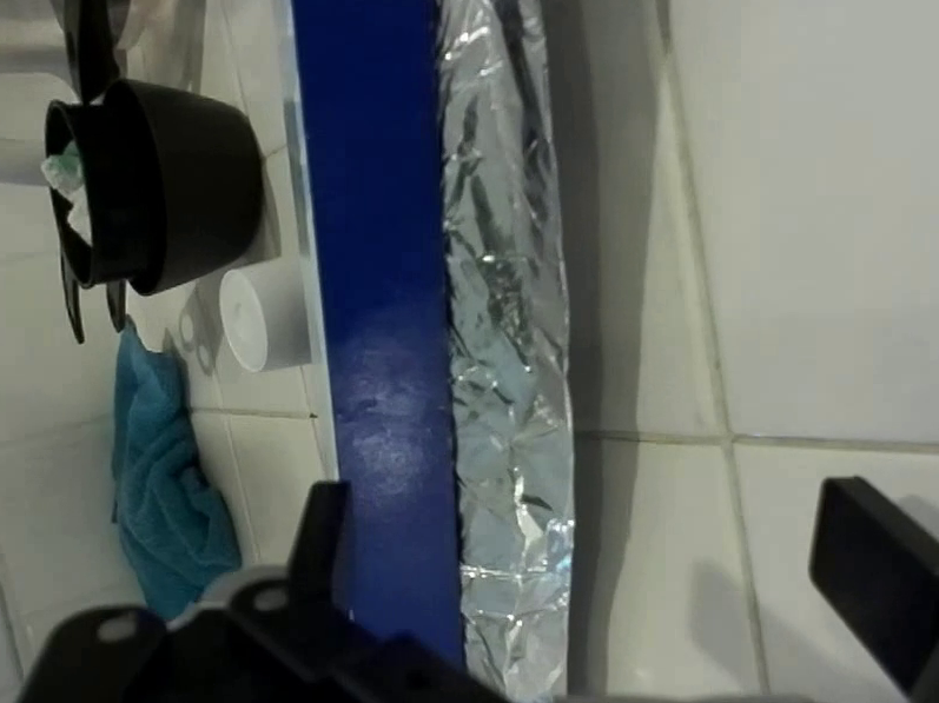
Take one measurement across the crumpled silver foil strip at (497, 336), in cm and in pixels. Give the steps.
Physical size ≈ 3.0 cm
Opposite edges: (450, 339), (567, 333)
Apparent size = √((567 - 450)² + (339 - 333)²) = 117 px
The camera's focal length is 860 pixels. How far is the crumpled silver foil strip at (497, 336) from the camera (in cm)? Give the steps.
Distance = focal length · physical size / apparent size = 860 · 3.0 / 117 = 22.1 cm
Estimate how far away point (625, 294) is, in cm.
22.3
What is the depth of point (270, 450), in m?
0.450
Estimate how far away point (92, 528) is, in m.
0.594
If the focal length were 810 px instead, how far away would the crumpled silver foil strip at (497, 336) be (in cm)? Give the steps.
Distance = focal length · physical size / apparent size = 810 · 3.0 / 117 = 20.8 cm
